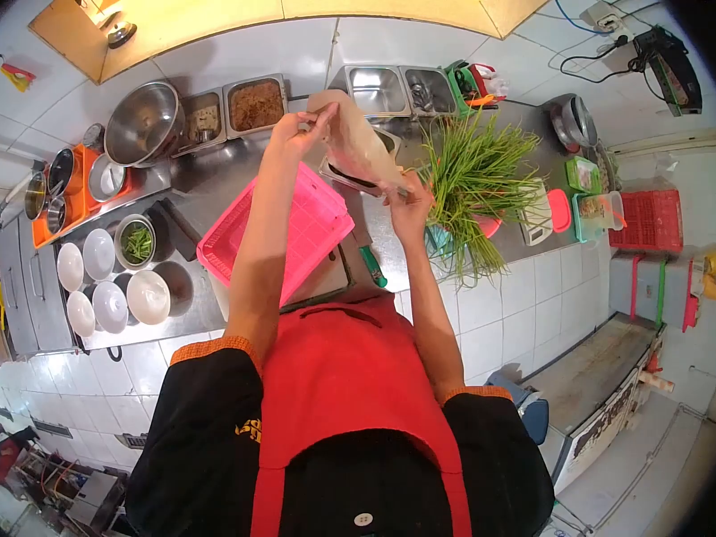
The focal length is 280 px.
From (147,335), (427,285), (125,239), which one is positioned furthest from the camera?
(147,335)

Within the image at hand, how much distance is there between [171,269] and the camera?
684 millimetres

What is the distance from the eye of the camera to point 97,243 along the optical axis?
0.536 metres

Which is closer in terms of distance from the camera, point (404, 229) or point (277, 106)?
point (404, 229)

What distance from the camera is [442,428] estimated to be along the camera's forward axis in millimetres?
249

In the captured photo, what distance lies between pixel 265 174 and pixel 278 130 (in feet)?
0.272

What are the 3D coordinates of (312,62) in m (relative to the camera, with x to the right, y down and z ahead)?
(-0.116, -0.588, 0.617)

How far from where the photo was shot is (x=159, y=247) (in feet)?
2.060

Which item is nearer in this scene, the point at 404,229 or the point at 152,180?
the point at 404,229

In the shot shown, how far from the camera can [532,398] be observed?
1.463 metres

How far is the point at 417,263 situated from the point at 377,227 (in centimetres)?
29.4

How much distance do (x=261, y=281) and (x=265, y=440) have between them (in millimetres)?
229

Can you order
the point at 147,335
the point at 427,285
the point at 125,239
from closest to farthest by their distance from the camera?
the point at 427,285 < the point at 125,239 < the point at 147,335

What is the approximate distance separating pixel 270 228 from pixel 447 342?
346 mm

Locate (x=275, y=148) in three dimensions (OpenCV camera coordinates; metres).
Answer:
(-0.128, -0.191, 0.393)

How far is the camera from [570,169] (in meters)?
0.889

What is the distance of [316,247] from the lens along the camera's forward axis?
0.694 metres

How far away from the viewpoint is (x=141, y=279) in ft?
1.923

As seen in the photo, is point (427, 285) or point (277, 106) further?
point (277, 106)

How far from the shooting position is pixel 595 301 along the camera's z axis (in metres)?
2.082

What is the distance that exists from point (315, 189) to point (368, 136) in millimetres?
281

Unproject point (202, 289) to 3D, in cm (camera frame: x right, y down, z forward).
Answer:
(-42.6, 5.7, 66.8)

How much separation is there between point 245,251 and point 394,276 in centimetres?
47.5
